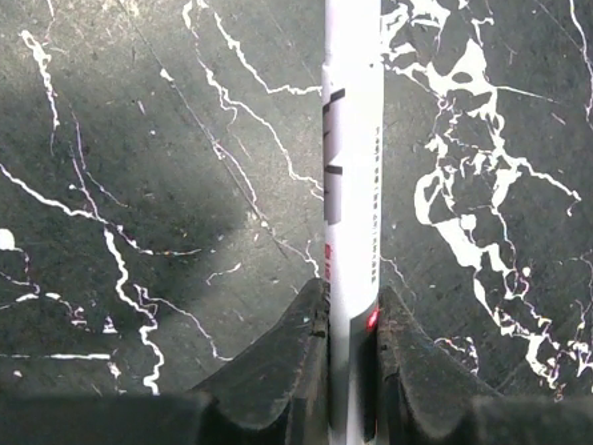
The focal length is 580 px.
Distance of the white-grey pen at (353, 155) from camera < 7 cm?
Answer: No
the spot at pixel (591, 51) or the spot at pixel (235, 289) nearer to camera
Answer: spot at pixel (235, 289)
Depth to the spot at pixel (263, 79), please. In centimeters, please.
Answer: 20
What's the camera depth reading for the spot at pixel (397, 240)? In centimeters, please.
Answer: 23
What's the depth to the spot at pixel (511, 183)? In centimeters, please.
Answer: 24
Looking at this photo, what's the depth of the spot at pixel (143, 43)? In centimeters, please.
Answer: 18
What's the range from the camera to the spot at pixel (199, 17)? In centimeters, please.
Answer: 19
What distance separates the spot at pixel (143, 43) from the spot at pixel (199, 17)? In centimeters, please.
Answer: 2
